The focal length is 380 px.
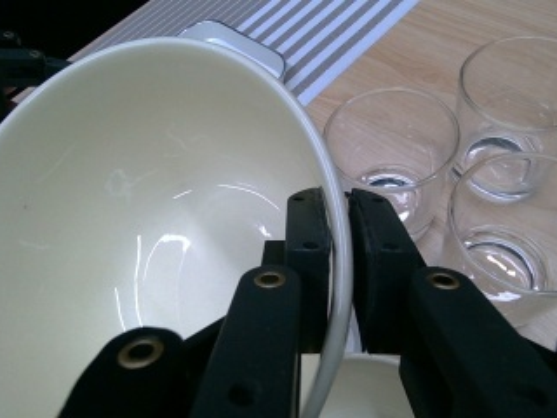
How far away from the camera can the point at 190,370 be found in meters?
0.06

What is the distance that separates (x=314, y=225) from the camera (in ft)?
0.28

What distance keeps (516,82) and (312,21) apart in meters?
0.24

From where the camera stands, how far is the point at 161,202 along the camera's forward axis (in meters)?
0.18

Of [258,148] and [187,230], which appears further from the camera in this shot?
[187,230]

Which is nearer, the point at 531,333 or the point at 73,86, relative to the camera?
the point at 73,86

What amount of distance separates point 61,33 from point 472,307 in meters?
0.68

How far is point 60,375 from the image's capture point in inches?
5.55

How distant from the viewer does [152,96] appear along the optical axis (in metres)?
0.14

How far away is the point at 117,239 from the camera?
0.574ft

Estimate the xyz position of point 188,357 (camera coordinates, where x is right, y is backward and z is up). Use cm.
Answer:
(-1.4, -6.1, -2.4)

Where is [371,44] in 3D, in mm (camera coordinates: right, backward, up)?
(91, -363, 160)

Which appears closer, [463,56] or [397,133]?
[397,133]

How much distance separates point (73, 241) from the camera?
0.17 meters

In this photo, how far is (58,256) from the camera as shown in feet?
0.52

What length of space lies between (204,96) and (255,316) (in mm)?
95

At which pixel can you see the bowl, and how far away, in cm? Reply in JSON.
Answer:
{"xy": [112, 216], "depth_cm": 17.3}

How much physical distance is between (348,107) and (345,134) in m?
0.02
